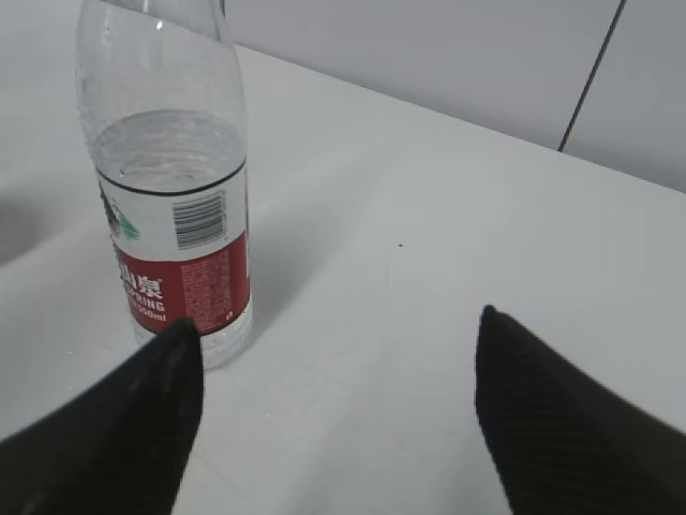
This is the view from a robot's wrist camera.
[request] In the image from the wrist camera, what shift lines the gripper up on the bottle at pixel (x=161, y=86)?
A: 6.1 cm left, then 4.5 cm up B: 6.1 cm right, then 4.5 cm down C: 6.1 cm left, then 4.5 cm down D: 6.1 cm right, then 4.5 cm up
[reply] A
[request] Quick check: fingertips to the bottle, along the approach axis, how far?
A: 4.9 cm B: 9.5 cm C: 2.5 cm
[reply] B
